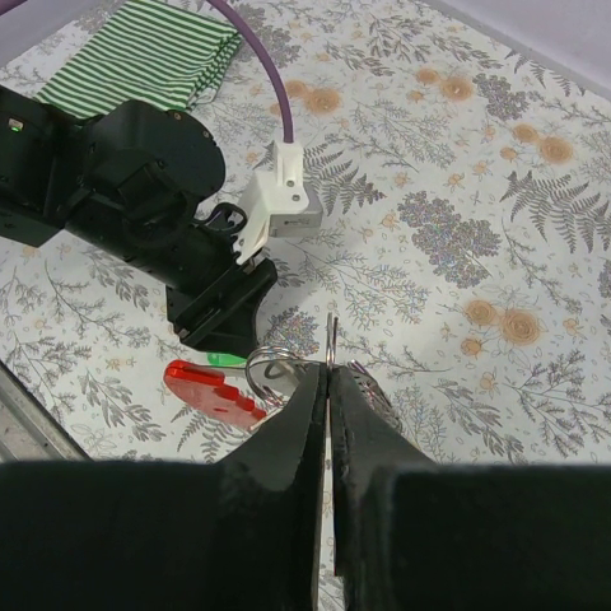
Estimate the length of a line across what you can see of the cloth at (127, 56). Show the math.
Actual size ≈ 22.4 cm
Edges: (67, 62), (237, 47)
Apparent size = √((237 − 67)² + (62 − 47)²) = 171 px
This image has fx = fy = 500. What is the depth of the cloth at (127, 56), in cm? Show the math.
Distance = focal length × actual size / apparent size = 500 × 22.4 / 171 = 65.5 cm
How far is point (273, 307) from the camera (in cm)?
51.6
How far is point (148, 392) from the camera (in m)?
0.483
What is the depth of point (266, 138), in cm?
60.4
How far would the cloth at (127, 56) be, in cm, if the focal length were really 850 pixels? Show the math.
Distance = focal length × actual size / apparent size = 850 × 22.4 / 171 = 111.3 cm
